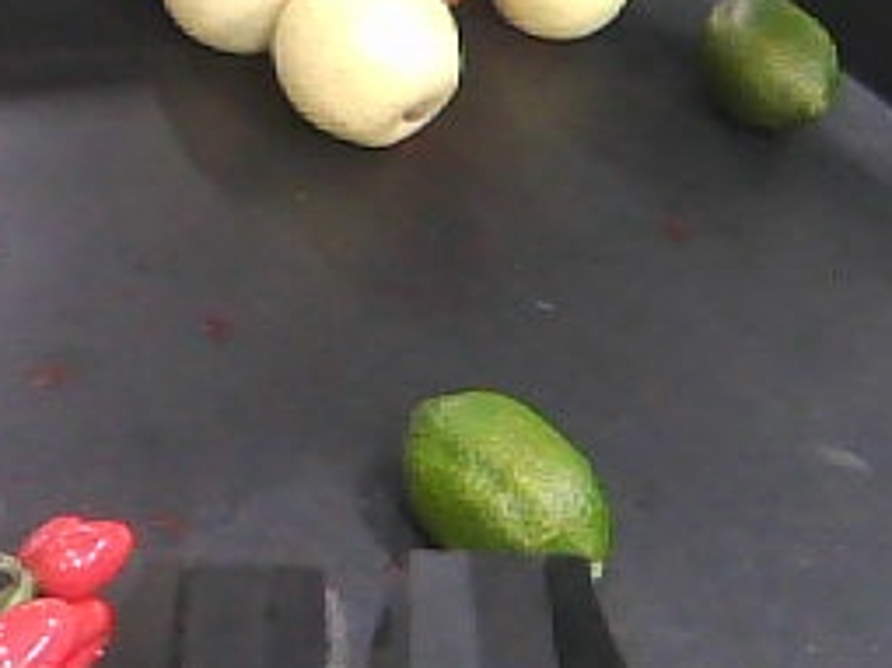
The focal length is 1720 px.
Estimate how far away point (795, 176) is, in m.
0.869
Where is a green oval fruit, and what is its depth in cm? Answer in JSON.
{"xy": [498, 480], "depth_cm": 55.3}
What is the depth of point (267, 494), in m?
0.584
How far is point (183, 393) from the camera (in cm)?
61.7
